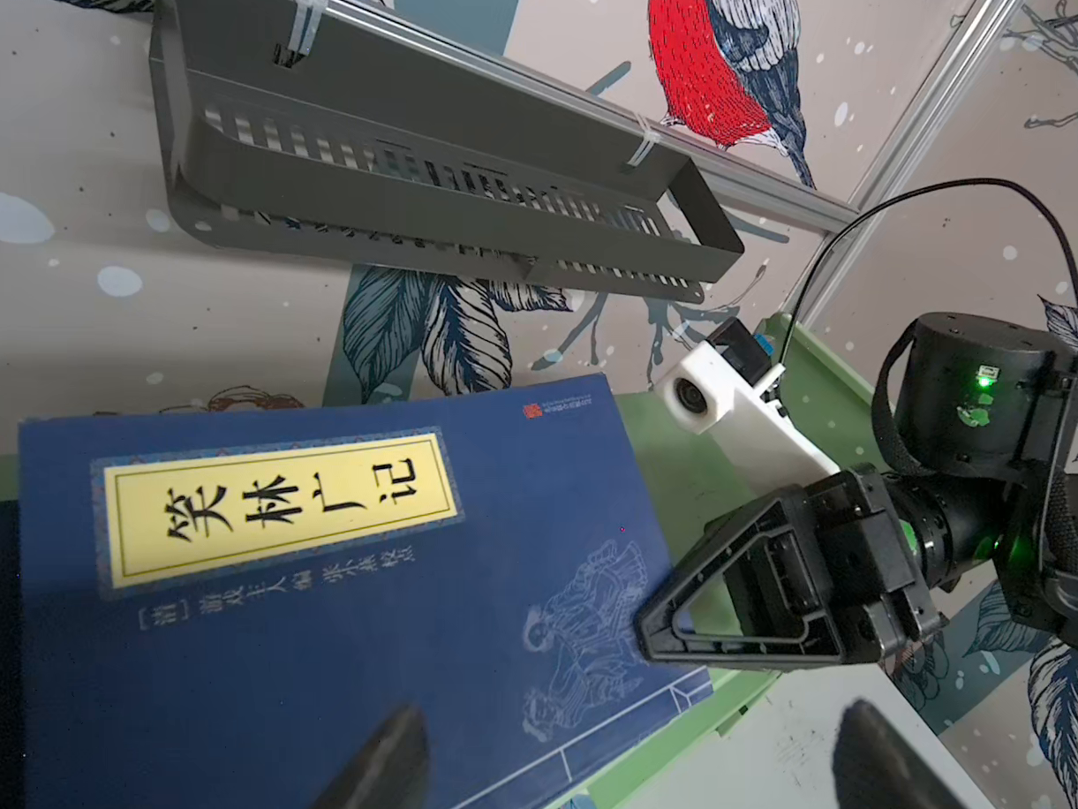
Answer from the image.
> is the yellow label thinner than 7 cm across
yep
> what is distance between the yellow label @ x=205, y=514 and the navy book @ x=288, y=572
About 2.7 cm.
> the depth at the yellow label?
The yellow label sits about 17.1 cm away.
